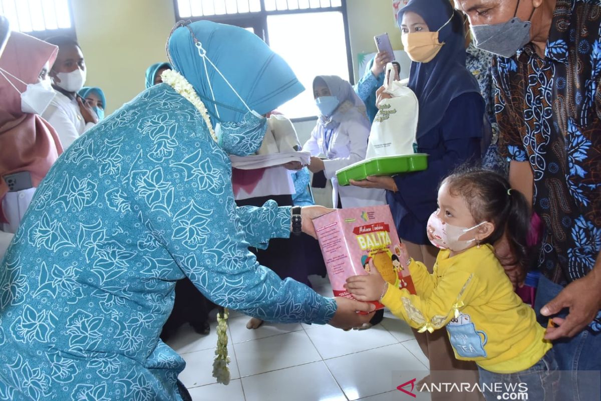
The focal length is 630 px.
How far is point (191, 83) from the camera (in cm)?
127.2
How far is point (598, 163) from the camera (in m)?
1.220
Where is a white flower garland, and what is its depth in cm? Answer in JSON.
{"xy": [223, 313], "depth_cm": 149.7}
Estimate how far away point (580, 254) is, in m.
1.308
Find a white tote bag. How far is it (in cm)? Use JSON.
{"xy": [394, 120], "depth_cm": 183.4}
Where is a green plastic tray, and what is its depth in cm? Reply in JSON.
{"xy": [382, 168], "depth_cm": 175.1}
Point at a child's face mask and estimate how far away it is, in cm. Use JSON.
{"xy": [448, 234], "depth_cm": 149.0}
